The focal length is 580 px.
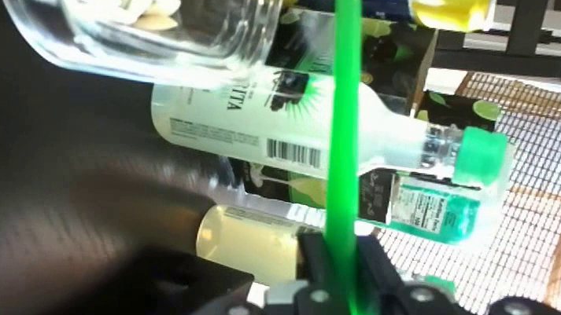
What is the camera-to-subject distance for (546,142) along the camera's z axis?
5.995 feet

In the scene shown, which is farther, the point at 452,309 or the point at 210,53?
the point at 210,53

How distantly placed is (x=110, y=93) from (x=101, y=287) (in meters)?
0.10

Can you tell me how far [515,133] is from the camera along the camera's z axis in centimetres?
187.3

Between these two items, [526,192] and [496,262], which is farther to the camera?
[526,192]

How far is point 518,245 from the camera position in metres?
1.59

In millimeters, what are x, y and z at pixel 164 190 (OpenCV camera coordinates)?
(-65, 18, 317)

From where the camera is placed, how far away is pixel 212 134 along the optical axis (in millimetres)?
271

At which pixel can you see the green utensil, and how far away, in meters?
(345,114), 0.155 meters

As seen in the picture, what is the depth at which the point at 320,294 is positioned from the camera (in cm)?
12.6

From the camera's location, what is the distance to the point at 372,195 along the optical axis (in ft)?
1.26

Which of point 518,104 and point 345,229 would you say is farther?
point 518,104

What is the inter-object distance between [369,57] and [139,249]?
185 millimetres

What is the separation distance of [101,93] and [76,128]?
21 mm

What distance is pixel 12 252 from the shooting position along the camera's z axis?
0.687 ft

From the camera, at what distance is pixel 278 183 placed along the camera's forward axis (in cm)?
40.7

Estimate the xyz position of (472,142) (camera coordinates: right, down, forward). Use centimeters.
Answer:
(8.1, -0.6, 25.2)

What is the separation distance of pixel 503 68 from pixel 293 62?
772 mm
